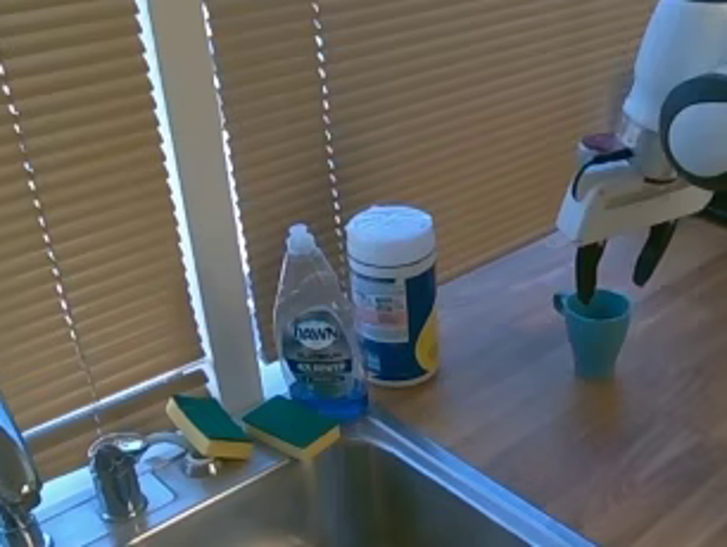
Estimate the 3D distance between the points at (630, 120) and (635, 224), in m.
0.12
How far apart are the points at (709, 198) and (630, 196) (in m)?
0.13
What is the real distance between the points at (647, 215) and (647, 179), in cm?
5.4
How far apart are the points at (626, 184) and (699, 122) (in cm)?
16.9
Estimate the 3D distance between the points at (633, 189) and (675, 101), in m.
0.17
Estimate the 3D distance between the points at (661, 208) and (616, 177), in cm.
9.6
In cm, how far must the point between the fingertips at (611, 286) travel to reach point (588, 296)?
5.1
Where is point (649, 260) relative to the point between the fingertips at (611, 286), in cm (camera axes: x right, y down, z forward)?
4.3, -3.0, -0.4
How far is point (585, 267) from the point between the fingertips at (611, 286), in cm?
7.1
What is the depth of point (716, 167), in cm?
79.9
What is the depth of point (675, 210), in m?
1.03
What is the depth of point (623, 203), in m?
0.97
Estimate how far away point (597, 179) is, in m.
0.93
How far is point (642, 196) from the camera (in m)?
0.99
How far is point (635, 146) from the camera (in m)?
0.94
